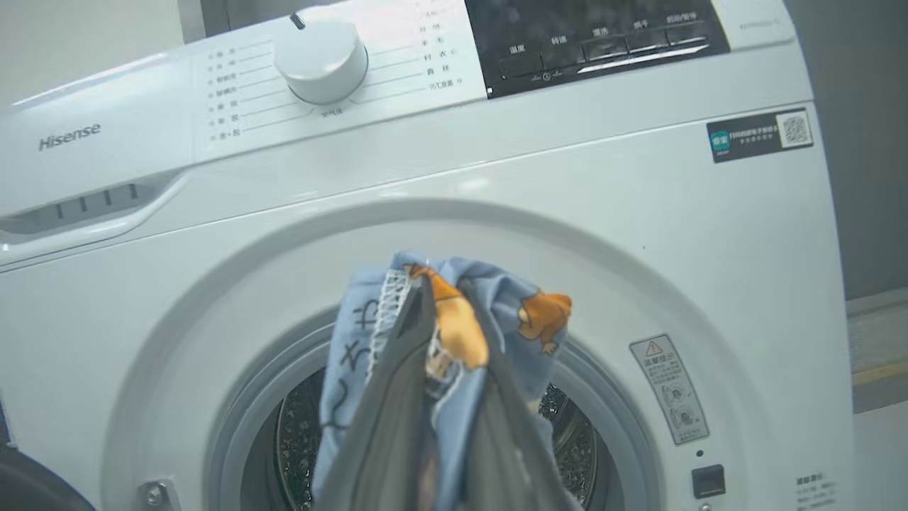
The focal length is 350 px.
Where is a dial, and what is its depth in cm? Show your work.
Pixel: (320, 50)
Endpoints: (274, 58), (367, 58)
Size in pixels = 367 - 274 = 93 px
Actual size ≈ 5.7 cm
Depth = focal length × actual size / size in pixels = 350 × 5.7 / 93 = 21.5 cm
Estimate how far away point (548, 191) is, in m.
0.22
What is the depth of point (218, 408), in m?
0.27
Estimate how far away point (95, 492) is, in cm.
26.3
